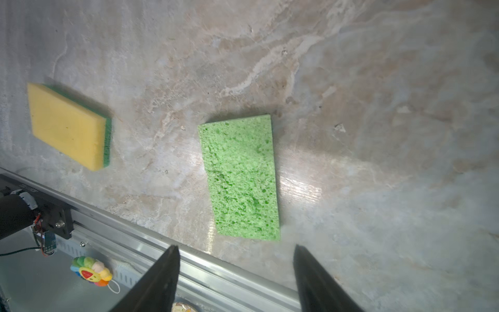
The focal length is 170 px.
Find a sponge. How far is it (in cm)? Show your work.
Location: (236, 142)
Edge pixels: (234, 119), (244, 237)
Apparent size = √((244 - 234)² + (237 - 119)²) = 118 px
Real size ≈ 11.5 cm
Depth = focal length · real size / apparent size = 170 · 11.5 / 118 = 16.6 cm
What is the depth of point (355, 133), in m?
0.145
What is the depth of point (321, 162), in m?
0.160
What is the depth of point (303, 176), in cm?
16.9
